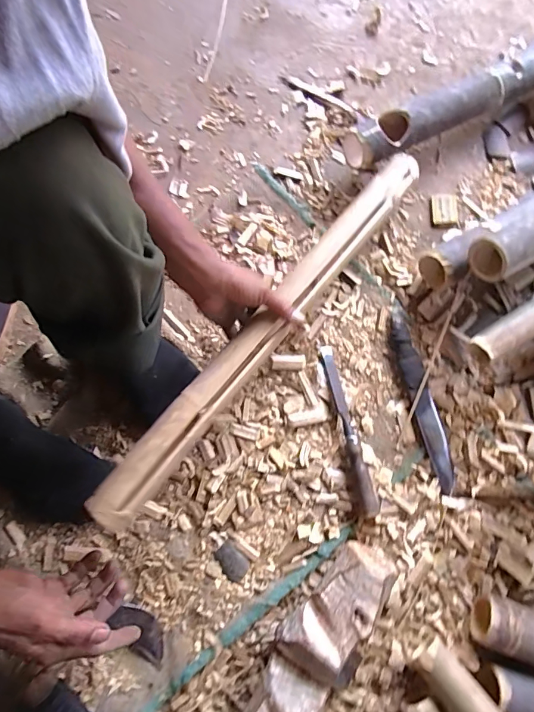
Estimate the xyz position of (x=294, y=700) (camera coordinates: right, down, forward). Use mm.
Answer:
(32, 401, 492)

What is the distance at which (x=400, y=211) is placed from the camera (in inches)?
28.08

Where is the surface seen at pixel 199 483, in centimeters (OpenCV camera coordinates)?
(-9.4, 17.6, 58.5)

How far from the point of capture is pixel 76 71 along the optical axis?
7.02 inches

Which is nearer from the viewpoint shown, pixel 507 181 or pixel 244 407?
pixel 244 407

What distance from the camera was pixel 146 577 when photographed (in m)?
0.56

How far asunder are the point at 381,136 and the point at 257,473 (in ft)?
1.76

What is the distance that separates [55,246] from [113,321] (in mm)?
98

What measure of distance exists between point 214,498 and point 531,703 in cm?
45.2

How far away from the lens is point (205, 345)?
63.8cm

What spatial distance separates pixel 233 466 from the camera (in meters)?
0.59

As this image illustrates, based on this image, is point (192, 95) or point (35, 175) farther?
point (192, 95)

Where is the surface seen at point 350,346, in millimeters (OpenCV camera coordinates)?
(129, -15, 652)

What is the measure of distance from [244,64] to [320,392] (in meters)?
0.62

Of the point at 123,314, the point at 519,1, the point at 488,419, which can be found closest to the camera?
the point at 123,314

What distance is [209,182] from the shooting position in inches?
27.91

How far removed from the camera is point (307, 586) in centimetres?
56.6

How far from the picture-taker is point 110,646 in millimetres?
459

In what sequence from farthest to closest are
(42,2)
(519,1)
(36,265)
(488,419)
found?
(519,1) → (488,419) → (36,265) → (42,2)

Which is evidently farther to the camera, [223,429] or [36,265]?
[223,429]

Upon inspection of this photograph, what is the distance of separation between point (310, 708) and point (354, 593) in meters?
0.14

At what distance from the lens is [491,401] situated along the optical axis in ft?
2.08

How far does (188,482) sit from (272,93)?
0.68 metres
